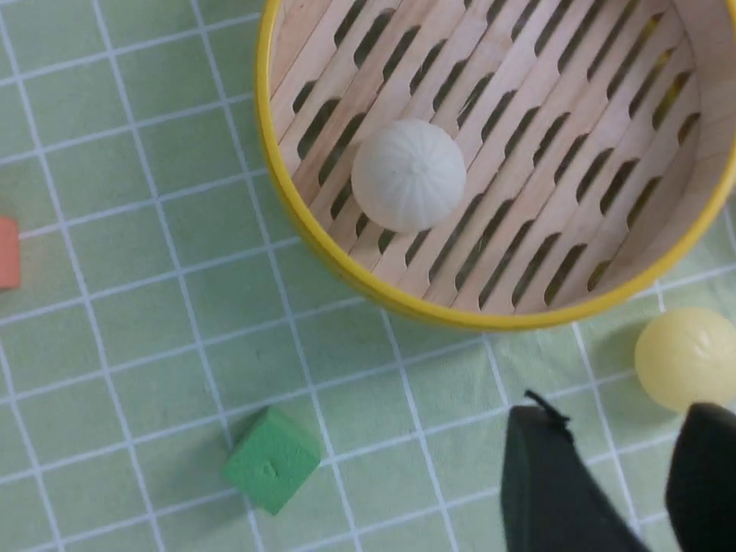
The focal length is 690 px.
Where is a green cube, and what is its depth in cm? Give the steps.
Position in the image: (275, 458)
Edges: (244, 436), (301, 484)
Size in the image = sqrt((301 - 244)^2 + (484 - 436)^2) = 75 px
Actual size: about 3.5 cm
Distance = focal length * actual size / size in the image = 690 * 3.5 / 75 = 32.2 cm
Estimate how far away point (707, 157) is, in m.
0.328
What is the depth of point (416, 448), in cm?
36.3
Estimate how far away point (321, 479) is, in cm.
36.0
